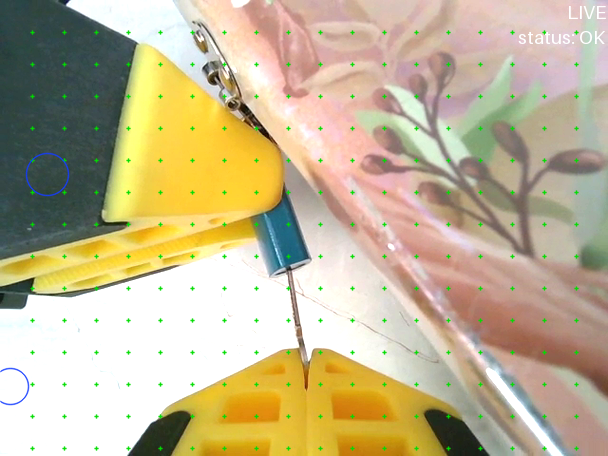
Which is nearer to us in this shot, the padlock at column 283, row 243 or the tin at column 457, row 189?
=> The tin
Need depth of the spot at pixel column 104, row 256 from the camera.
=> 81 millimeters
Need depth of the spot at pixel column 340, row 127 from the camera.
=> 61 millimeters
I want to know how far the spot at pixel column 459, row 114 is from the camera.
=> 56 millimeters
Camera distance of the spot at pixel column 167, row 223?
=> 71 millimeters
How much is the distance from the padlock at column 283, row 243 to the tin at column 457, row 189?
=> 44 millimeters
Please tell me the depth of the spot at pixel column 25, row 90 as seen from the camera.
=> 63 millimeters
